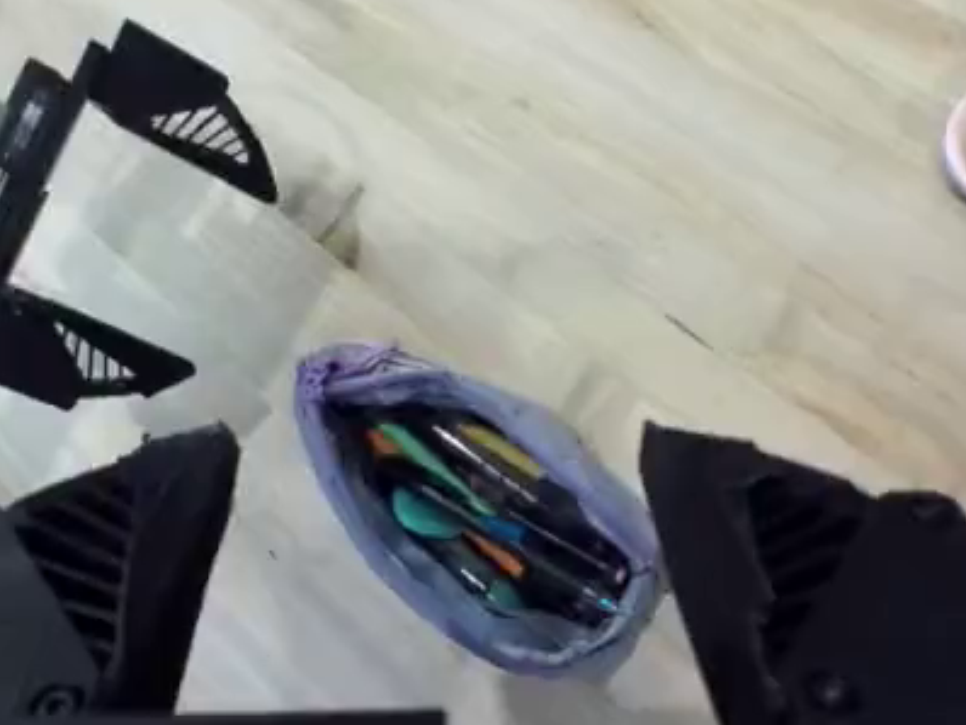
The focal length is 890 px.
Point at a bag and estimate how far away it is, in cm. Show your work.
Pixel: (360, 374)
Edges: (321, 350), (628, 657)
Span in pixels = √((628 - 321)² + (657 - 350)²) = 434 px
True span ≈ 21.8 cm
Depth = focal length · true span / span in pixels = 890 · 21.8 / 434 = 44.7 cm
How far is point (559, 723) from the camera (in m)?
0.443
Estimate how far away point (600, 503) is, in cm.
39.7
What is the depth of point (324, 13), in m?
0.604
